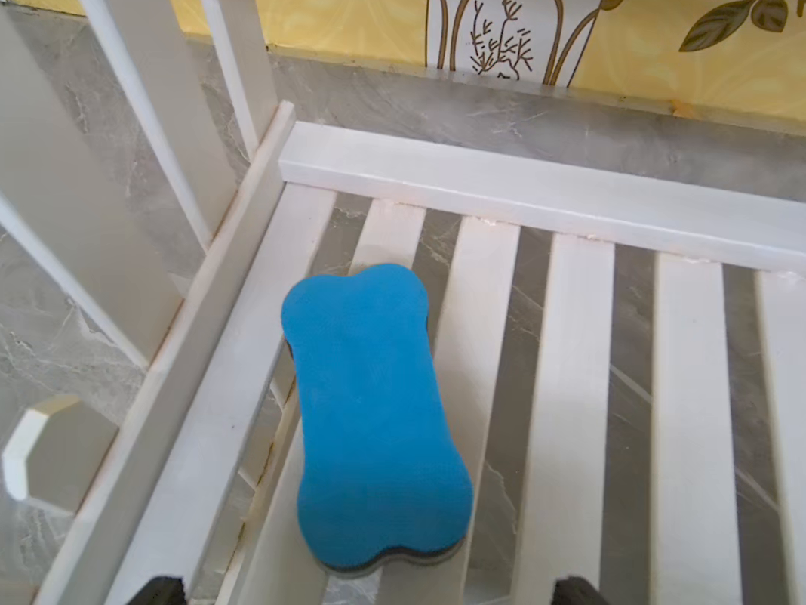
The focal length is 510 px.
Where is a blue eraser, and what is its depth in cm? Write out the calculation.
Pixel: (385, 494)
Edges: (346, 277), (394, 556)
Span in pixels = √((394 - 346)² + (556 - 277)²) = 283 px
Real span ≈ 6.8 cm
Depth = focal length · real span / span in pixels = 510 · 6.8 / 283 = 12.3 cm
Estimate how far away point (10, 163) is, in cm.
8.7
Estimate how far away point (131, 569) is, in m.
0.123
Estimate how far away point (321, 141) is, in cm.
18.0
